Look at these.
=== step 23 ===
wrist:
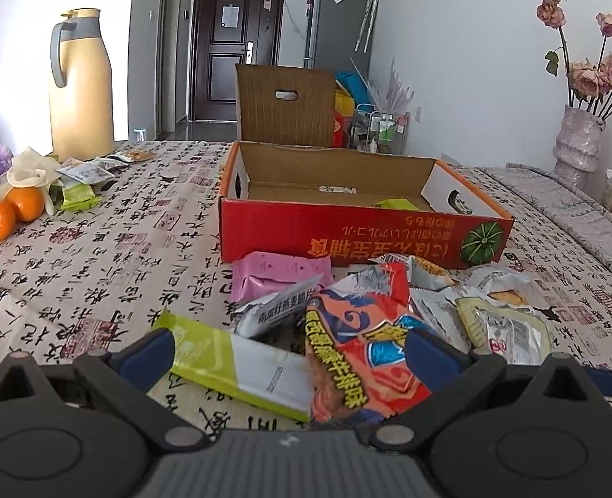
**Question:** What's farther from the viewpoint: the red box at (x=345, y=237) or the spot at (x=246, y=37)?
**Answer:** spot at (x=246, y=37)

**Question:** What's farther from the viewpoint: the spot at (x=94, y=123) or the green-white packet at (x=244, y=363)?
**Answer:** spot at (x=94, y=123)

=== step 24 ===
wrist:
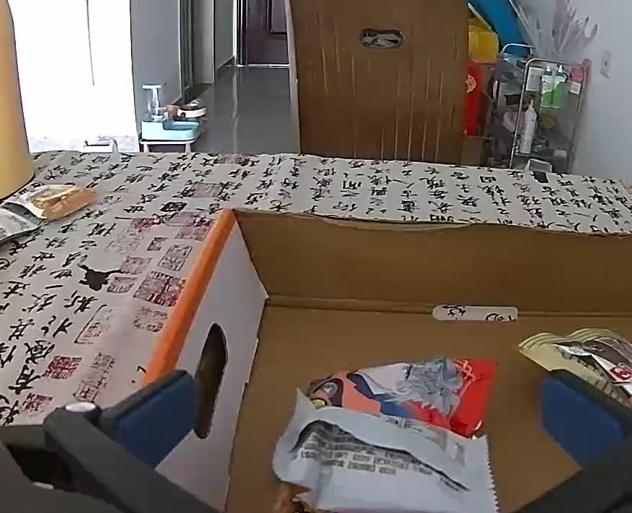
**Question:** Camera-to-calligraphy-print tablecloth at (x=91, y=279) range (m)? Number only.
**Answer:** 0.38

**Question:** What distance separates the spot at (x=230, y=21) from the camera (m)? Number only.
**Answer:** 4.17

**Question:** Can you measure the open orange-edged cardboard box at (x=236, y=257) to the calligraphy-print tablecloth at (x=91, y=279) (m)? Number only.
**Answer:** 0.14

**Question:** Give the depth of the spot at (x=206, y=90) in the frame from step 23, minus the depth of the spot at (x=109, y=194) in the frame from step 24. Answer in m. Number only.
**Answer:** 3.83

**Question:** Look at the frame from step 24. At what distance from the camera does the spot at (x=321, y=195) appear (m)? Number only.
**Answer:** 0.51

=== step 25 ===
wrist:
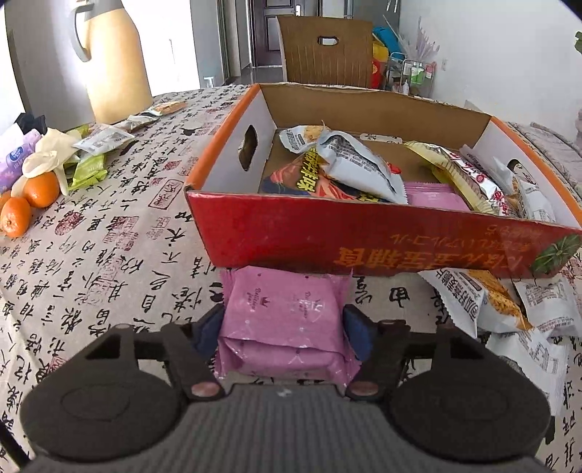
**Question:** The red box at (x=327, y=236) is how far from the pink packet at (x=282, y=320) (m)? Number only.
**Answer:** 0.05

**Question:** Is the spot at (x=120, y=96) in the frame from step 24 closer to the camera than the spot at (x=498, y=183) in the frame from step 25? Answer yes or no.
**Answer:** No

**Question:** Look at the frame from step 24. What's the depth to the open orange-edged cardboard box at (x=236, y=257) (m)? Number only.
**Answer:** 0.31

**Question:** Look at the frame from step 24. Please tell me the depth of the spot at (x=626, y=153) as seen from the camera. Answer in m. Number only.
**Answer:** 1.49

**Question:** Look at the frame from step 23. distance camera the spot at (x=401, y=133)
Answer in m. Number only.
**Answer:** 2.16

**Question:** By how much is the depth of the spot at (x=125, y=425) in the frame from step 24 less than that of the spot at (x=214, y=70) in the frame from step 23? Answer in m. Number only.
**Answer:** 4.15

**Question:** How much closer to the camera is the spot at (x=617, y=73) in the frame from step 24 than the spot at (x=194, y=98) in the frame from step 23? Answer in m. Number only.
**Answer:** 2.82

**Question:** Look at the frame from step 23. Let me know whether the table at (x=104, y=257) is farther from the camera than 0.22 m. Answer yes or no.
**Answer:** Yes

